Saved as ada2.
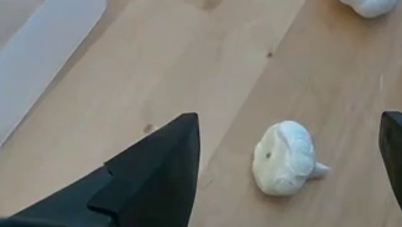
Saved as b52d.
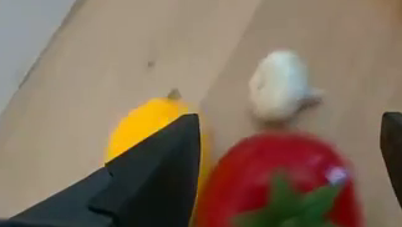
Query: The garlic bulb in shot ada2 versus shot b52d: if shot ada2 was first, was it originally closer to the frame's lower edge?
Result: Yes.
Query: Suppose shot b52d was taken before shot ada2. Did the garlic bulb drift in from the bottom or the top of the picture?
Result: The top.
